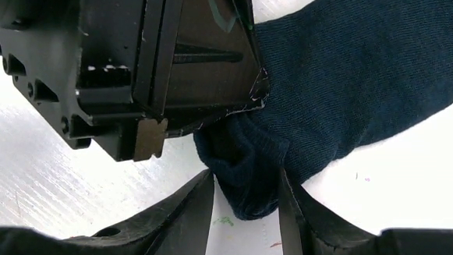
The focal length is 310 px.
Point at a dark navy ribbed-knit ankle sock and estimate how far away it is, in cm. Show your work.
Location: (391, 47)
Opposite edges: (305, 7), (383, 138)
Size in pixels = √((383 - 305)² + (138 - 7)²) = 152 px
Physical size ≈ 7.8 cm
Distance from the camera = focal length · physical size / size in pixels = 310 · 7.8 / 152 = 15.9 cm
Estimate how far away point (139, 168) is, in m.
0.155
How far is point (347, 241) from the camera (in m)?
0.069
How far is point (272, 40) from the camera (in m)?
0.147
